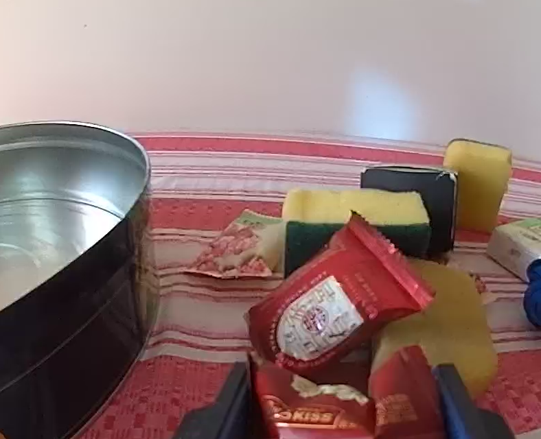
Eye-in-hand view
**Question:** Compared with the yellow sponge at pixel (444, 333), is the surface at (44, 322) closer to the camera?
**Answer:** Yes

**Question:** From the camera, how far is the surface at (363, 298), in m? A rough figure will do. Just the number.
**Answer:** 0.15

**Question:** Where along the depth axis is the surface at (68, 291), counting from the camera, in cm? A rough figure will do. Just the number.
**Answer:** 12

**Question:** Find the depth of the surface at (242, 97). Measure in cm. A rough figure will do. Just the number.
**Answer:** 47

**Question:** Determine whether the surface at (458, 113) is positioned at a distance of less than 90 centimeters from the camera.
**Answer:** Yes

